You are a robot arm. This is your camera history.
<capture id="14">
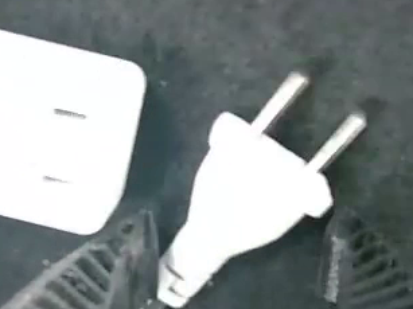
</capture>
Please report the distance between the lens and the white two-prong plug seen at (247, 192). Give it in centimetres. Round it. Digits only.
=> 11
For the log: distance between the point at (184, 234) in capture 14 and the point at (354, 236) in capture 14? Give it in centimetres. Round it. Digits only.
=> 3
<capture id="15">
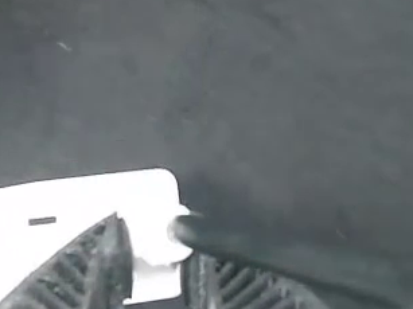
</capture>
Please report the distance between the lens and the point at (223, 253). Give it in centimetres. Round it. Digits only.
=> 12
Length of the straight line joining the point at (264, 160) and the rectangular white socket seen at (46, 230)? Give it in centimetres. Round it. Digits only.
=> 6
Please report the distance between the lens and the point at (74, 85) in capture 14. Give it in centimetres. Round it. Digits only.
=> 10
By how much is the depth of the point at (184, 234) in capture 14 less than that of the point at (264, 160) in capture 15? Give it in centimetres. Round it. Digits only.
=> 4
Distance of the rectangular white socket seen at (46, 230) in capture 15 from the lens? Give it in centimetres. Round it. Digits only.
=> 14
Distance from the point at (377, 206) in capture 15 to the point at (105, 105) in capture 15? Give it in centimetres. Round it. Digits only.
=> 8
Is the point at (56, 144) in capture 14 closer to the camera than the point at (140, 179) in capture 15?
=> Yep
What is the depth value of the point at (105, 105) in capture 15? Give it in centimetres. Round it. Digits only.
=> 16
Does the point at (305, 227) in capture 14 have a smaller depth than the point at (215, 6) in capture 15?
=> Yep
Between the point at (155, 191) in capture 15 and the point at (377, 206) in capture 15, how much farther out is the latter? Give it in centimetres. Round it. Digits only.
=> 3
